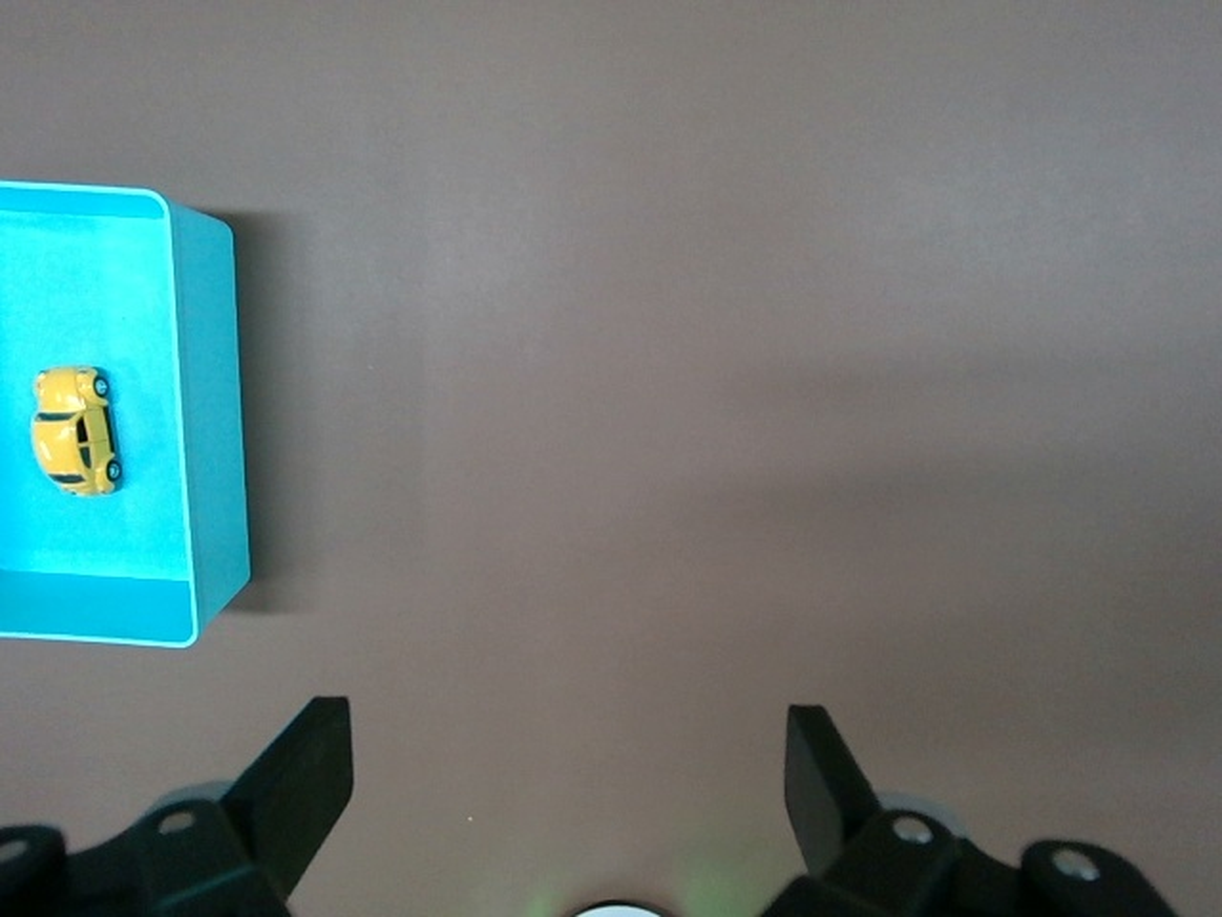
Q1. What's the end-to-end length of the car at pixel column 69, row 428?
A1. 10.2 cm

